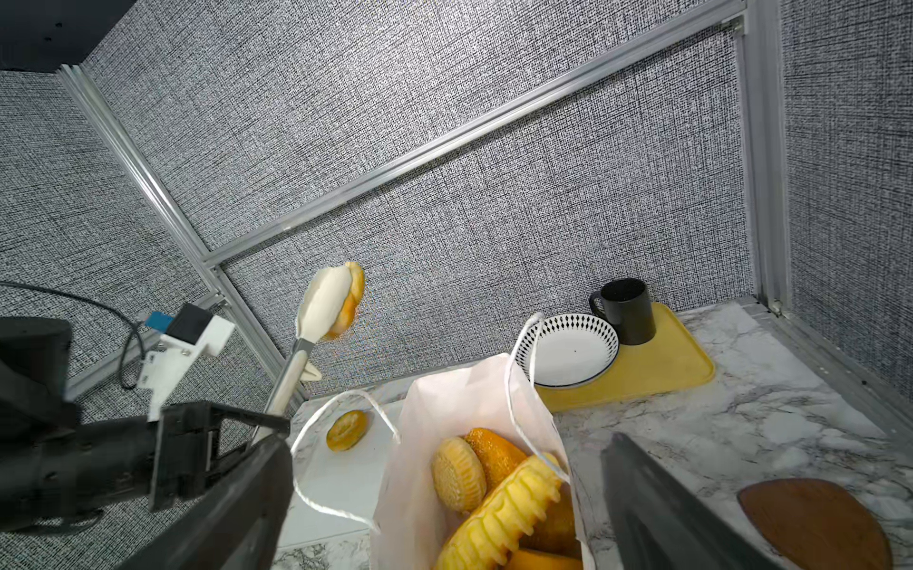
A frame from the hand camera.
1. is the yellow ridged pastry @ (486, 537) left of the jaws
No.
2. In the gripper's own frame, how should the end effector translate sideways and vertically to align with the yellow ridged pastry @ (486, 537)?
It's 0.035m right and 0.222m down.
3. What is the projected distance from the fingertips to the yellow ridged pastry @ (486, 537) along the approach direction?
The yellow ridged pastry @ (486, 537): 0.090m.
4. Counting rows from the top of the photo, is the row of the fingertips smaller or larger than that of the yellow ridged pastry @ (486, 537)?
The row number is smaller for the fingertips.
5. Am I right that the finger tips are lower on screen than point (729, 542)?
No.
